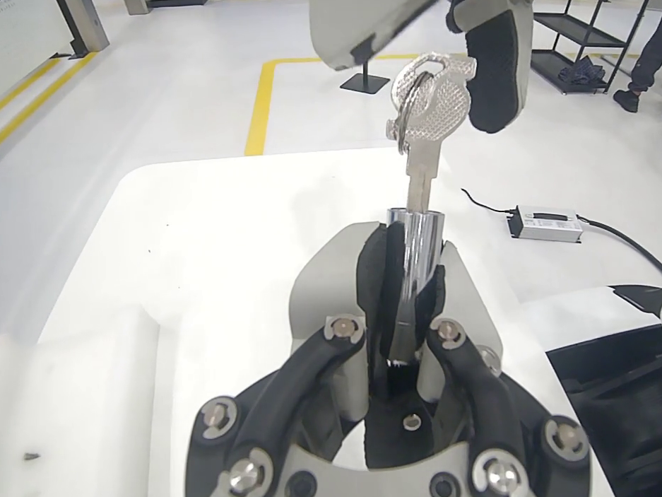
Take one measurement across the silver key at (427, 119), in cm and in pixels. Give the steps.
Actual size ≈ 5.0 cm
Edge pixels: (413, 211), (437, 54)
Apparent size = √((437 − 413)² + (211 − 54)²) = 159 px
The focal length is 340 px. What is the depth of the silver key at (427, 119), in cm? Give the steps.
Distance = focal length × actual size / apparent size = 340 × 5.0 / 159 = 10.7 cm
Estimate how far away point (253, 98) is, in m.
2.24
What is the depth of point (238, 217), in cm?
53.2
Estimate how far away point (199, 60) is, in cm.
272.4
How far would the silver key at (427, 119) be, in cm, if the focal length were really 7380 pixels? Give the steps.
Distance = focal length × actual size / apparent size = 7380 × 5.0 / 159 = 232.1 cm
